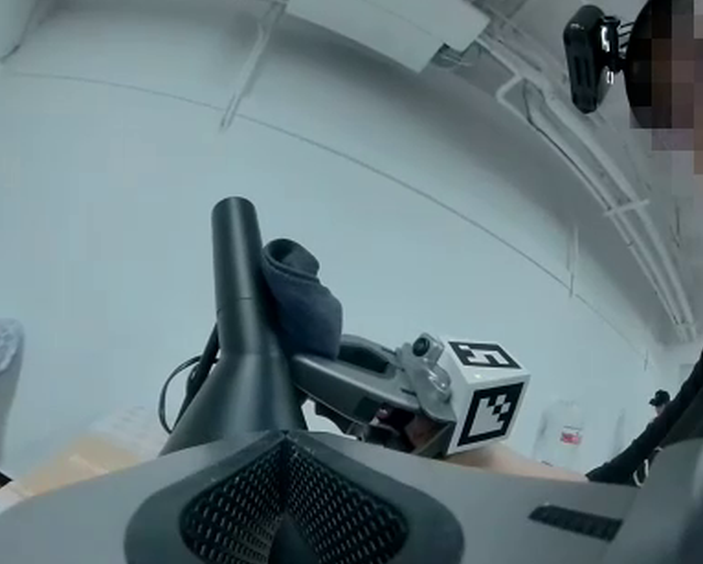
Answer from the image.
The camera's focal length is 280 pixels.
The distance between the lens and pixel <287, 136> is 1.293 meters.
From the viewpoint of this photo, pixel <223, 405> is 0.130 meters away.
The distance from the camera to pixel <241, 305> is 0.182 meters.
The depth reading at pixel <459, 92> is 1.914 meters.
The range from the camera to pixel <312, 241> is 1.242 meters.
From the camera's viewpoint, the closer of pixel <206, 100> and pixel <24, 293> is pixel <24, 293>.
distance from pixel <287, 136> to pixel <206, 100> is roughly 0.471 meters
